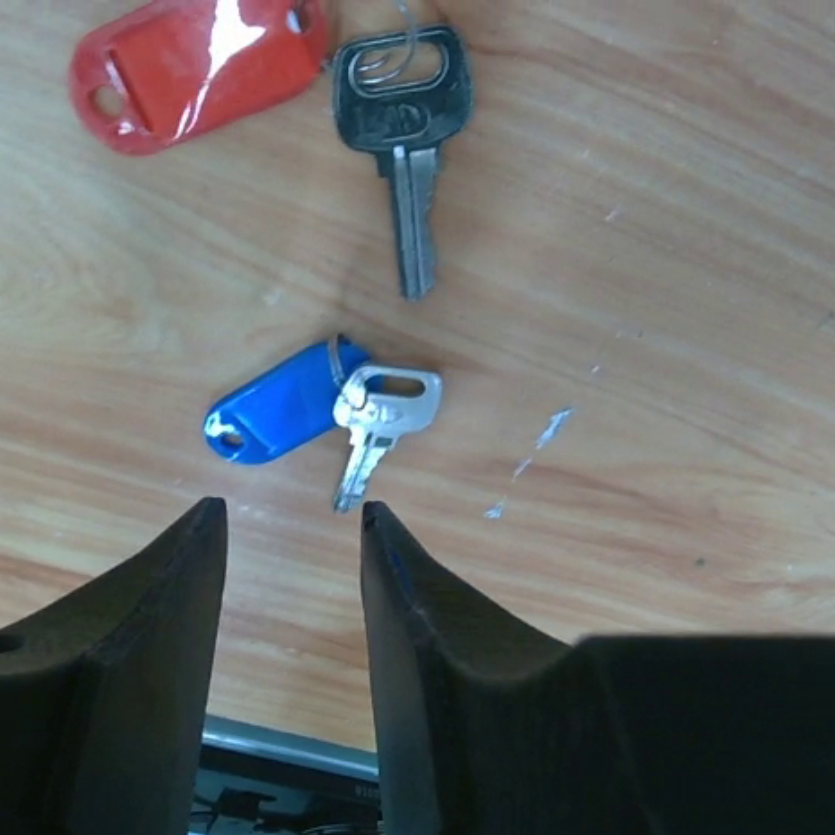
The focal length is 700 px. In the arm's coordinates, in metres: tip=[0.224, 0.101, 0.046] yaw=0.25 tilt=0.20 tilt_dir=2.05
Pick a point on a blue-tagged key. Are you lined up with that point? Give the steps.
Blue-tagged key: at (281, 412)
Where the gripper would land: (301, 426)
Offset right in the image ≈ -0.005 m
Offset up in the image ≈ 0.003 m
Image right, in the arm's axes = (cos(yaw), sin(yaw)) = (cos(0.25), sin(0.25)) = (0.969, 0.247)
Image up, in the arm's axes = (-sin(yaw), cos(yaw)) = (-0.247, 0.969)
Move = offset right × image right + offset up × image up = -0.005 × (0.969, 0.247) + 0.003 × (-0.247, 0.969) = (-0.006, 0.002) m
Goal = tip + move = (0.224, 0.101) + (-0.006, 0.002) = (0.218, 0.103) m
Distance to move = √((-0.006)² + 0.002²) = 0.006 m
Lined up (within 0.02 m)? 0.006 < 0.02, so yes
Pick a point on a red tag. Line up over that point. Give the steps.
Red tag: at (169, 72)
Where the gripper would land: (301, 426)
Offset right in the image ≈ -0.023 m
Offset up in the image ≈ 0.080 m
Image right, in the arm's axes = (cos(yaw), sin(yaw)) = (cos(0.25), sin(0.25)) = (0.969, 0.247)
Image up, in the arm's axes = (-sin(yaw), cos(yaw)) = (-0.247, 0.969)
Move = offset right × image right + offset up × image up = -0.023 × (0.969, 0.247) + 0.080 × (-0.247, 0.969) = (-0.042, 0.072) m
Goal = tip + move = (0.224, 0.101) + (-0.042, 0.072) = (0.182, 0.173) m
Distance to move = √((-0.042)² + 0.072²) = 0.083 m
Lined up to begin with (within 0.02 m)? 0.083 ≥ 0.02, so no
